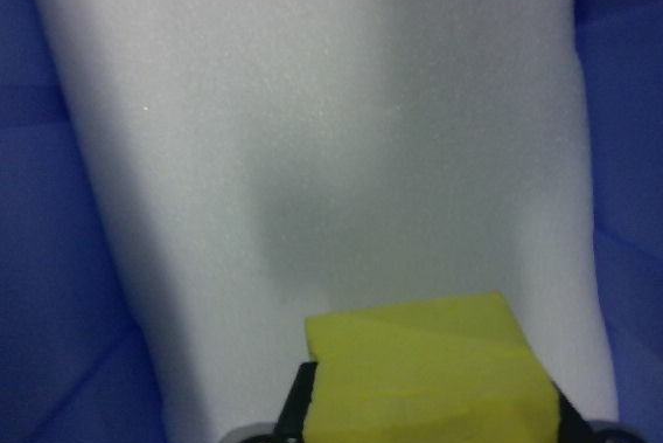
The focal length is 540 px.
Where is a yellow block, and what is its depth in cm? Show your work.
Position in the image: (432, 387)
Edge pixels: (314, 384), (551, 384)
Size in the image = 551 - 314 = 237 px
True size ≈ 5.8 cm
Distance = focal length × true size / size in the image = 540 × 5.8 / 237 = 13.2 cm
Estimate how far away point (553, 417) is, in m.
0.119
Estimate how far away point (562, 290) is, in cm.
20.8
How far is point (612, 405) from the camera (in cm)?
21.0
